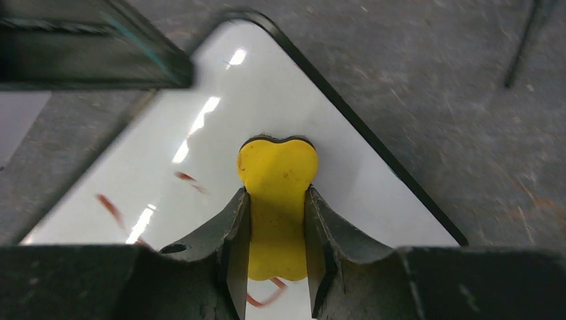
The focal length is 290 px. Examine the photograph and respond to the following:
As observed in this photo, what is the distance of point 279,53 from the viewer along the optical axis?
13.9cm

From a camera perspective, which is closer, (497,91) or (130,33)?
(130,33)

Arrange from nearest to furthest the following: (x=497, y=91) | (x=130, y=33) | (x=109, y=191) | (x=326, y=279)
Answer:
1. (x=326, y=279)
2. (x=130, y=33)
3. (x=109, y=191)
4. (x=497, y=91)

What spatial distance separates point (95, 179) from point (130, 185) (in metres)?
0.016

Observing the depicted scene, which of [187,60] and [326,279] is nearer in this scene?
[326,279]

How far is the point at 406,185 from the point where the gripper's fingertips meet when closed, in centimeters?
7.6

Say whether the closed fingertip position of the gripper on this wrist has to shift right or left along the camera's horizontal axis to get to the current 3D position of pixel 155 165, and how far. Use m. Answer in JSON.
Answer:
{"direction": "left", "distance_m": 0.062}

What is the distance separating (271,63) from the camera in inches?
5.49

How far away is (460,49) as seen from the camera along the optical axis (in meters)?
0.242

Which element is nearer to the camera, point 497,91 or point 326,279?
point 326,279

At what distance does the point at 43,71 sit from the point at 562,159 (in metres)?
0.303

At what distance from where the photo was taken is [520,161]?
206 millimetres

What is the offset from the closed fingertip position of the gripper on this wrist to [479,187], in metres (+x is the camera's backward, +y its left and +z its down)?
(-0.062, -0.148, 0.002)

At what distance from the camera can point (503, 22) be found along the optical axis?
9.22 inches

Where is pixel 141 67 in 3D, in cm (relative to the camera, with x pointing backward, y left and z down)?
(-12.8, 6.2, -4.2)

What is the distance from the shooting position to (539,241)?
7.49 inches

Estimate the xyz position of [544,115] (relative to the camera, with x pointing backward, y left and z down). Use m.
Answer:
(-0.207, -0.190, -0.033)

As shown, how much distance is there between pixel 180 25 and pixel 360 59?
0.845ft

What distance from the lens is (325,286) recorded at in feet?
0.219

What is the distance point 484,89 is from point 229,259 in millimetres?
247

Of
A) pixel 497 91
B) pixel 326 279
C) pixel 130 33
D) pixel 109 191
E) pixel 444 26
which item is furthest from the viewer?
pixel 444 26

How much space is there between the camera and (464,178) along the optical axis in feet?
0.709

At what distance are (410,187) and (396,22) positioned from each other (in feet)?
0.594

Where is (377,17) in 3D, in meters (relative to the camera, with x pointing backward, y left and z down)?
(-0.280, -0.094, -0.141)

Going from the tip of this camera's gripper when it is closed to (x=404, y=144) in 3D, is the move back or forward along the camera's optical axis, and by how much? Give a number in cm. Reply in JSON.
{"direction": "forward", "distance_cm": 9.0}

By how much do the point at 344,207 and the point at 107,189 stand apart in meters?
0.126

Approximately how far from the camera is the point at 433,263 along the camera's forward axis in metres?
0.034
